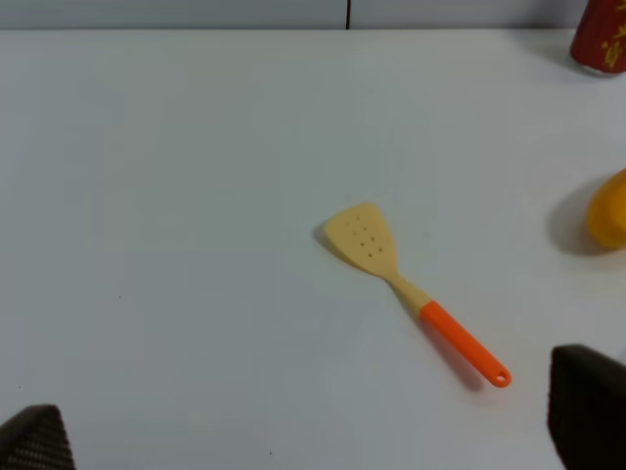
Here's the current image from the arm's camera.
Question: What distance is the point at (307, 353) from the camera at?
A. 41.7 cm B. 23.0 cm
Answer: A

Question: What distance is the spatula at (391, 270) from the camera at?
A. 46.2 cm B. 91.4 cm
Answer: A

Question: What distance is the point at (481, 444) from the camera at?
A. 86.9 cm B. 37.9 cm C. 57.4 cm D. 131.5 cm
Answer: B

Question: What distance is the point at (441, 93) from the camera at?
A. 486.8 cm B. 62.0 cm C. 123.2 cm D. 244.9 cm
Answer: B

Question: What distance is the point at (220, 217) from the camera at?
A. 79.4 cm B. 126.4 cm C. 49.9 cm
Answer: C

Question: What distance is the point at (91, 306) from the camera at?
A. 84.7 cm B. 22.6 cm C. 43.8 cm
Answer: C

